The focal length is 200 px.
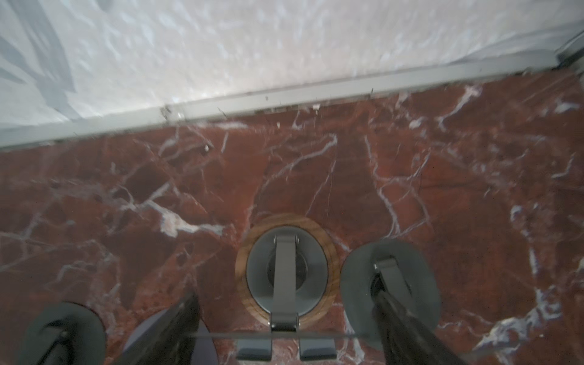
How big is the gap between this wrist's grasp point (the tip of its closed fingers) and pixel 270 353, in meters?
0.07

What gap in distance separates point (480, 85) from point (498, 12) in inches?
2.33

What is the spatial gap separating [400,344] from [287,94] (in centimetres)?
22.4

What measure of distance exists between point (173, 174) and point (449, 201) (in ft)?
0.90

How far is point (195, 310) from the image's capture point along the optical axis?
8.9cm

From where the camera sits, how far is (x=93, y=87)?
22.0 cm

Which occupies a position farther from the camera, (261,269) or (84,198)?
(84,198)

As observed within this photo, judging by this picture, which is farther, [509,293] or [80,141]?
[80,141]

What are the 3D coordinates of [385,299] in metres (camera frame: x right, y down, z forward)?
(0.042, 0.045, 0.085)

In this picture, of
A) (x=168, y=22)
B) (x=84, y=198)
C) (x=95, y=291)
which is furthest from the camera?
(x=84, y=198)

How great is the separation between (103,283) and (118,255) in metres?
0.03

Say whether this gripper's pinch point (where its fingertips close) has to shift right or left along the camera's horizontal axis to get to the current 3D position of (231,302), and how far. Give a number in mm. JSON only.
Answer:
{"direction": "left", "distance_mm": 47}

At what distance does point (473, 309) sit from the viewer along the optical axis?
175 millimetres

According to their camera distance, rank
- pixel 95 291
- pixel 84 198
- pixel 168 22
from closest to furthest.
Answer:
pixel 168 22 → pixel 95 291 → pixel 84 198

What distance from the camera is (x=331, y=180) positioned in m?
0.21

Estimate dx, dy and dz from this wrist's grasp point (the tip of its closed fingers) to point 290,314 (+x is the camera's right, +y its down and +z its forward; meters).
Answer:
(0.005, 0.032, 0.045)

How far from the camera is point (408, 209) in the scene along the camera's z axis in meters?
0.20

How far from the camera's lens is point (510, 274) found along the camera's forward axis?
0.588ft

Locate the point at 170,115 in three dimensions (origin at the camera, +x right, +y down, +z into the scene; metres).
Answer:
(-0.134, -0.076, 0.243)

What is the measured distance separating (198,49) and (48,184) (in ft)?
0.70

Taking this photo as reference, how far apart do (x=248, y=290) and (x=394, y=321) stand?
0.14 m

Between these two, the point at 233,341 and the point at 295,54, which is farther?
the point at 295,54

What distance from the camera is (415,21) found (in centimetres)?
19.6

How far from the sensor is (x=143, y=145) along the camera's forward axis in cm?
22.6

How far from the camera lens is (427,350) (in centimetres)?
6.1

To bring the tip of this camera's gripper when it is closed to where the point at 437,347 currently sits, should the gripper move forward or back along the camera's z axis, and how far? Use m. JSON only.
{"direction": "back", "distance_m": 0.032}

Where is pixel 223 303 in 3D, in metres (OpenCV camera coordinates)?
(-0.055, 0.101, 0.187)
